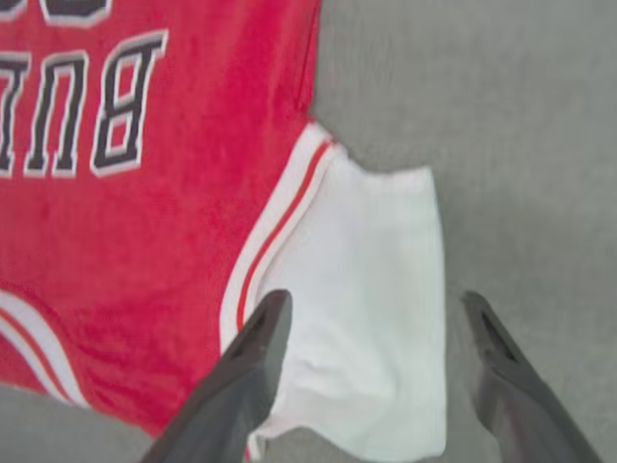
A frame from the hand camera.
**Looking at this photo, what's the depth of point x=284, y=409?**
Approx. 7.4in.

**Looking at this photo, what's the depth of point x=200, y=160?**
Approx. 8.0in.

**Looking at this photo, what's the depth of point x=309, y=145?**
Approx. 7.3in.

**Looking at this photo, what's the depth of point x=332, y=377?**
Approx. 7.1in.

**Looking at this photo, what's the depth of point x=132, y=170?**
Approx. 8.3in.

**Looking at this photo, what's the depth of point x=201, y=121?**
Approx. 8.0in.

